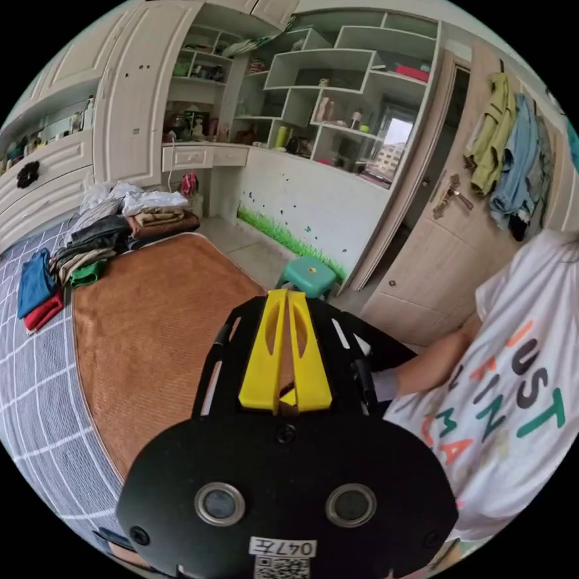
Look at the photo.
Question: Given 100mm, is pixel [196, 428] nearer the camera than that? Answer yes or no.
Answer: Yes

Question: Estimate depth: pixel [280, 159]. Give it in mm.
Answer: That's 1661mm.

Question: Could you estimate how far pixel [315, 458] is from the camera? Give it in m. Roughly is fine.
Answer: Pixel [315, 458] sits about 0.04m away.

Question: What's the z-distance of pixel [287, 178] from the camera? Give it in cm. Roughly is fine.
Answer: I'd say 167cm.

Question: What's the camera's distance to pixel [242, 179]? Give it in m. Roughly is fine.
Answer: Roughly 1.90m from the viewpoint.

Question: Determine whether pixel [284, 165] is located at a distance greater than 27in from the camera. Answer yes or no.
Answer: Yes

